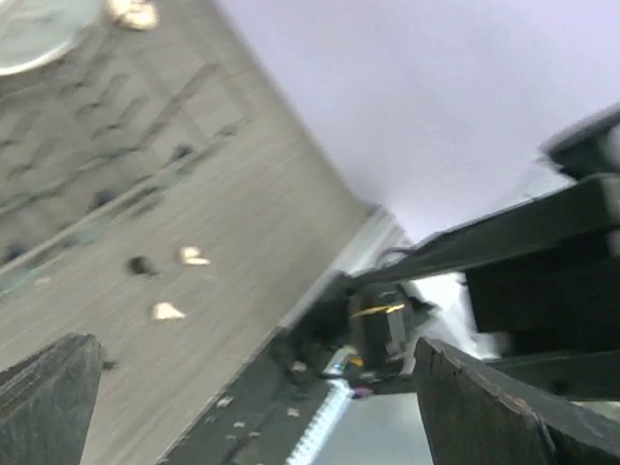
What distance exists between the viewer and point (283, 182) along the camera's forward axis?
0.761m

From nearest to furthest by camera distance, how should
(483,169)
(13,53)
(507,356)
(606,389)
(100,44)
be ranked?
(606,389)
(507,356)
(13,53)
(100,44)
(483,169)

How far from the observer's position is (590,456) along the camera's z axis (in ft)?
0.225

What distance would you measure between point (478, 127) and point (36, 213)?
0.607 m

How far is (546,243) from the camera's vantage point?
24.3 cm

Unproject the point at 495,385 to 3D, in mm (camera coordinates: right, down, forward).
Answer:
(34, 28, 101)

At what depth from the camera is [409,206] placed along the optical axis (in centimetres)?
91.3

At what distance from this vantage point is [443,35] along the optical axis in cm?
77.2

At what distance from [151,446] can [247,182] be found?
35.9 centimetres

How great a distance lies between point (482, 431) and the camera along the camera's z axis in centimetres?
10.1

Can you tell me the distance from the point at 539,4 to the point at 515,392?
0.733 metres

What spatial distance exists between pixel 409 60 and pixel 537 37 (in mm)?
166

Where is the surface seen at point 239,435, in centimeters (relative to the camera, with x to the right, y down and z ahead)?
(-7.1, 20.5, 53.1)

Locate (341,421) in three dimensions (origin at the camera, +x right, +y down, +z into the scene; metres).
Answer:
(0.038, 0.228, 0.643)

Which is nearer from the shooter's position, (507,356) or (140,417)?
(507,356)

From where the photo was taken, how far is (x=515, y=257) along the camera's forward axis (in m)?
0.251

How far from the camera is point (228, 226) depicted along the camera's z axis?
64.8 centimetres

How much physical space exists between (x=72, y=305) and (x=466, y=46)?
607 mm

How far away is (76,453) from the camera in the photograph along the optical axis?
12.2 cm

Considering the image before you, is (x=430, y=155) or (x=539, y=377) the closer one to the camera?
(x=539, y=377)

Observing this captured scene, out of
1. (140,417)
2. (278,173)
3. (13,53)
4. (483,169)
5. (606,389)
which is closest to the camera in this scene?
(606,389)

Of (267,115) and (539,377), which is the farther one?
(267,115)

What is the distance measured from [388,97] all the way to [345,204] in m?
0.173
